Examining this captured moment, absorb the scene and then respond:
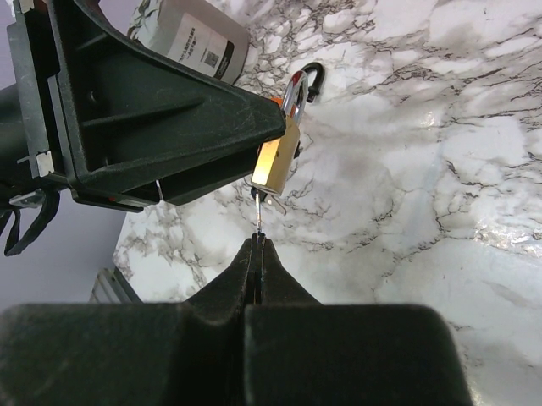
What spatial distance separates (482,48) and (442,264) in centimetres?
13.3

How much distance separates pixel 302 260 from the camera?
26.5 cm

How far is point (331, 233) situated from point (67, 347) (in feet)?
0.748

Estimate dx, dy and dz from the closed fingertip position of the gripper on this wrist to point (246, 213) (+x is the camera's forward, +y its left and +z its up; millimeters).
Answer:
(184, 20, 11)

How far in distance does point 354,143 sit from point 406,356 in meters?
0.237

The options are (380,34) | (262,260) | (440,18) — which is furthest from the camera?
(380,34)

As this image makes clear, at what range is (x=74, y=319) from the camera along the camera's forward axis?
34mm

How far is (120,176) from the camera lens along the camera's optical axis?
0.130 meters

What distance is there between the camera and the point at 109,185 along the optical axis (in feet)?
0.437

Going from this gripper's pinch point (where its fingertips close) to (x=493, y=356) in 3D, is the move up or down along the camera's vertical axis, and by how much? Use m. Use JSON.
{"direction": "down", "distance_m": 0.054}

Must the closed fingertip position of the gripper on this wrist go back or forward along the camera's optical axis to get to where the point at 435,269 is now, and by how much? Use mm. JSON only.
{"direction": "forward", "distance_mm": 40}

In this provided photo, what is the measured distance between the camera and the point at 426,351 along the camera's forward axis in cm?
3.1

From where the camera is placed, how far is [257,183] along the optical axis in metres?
0.138

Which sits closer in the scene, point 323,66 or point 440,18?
point 440,18

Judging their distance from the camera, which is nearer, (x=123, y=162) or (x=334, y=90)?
(x=123, y=162)

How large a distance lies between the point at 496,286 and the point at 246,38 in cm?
37.8

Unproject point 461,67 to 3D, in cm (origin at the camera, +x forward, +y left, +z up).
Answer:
(20.7, -11.8, 8.7)

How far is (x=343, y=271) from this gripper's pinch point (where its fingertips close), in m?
0.105

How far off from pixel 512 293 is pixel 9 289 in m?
0.684

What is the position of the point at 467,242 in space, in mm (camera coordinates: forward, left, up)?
(181, -106, -21)

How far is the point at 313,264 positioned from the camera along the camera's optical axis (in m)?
0.256

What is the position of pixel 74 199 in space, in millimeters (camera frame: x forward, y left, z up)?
(141, 85, 2)

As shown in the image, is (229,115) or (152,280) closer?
(229,115)

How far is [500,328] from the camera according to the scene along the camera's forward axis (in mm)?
160

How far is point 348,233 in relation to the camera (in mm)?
239

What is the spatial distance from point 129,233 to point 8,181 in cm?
42.2

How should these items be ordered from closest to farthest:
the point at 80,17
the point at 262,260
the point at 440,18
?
the point at 262,260
the point at 80,17
the point at 440,18
